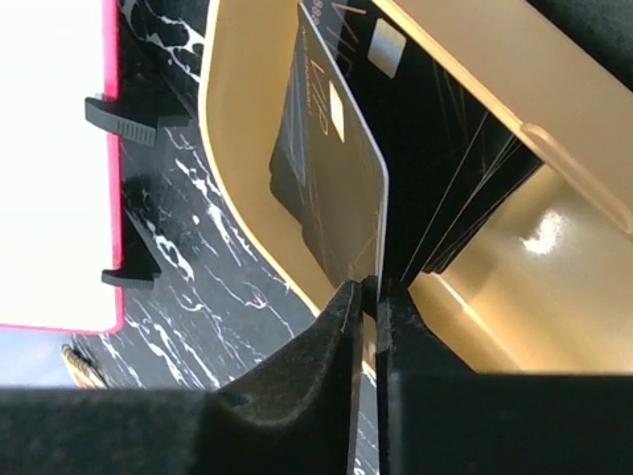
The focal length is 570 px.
**Question:** Estimate the camera's range to the card located at (340, 173).
**Answer:** 5.8 inches.

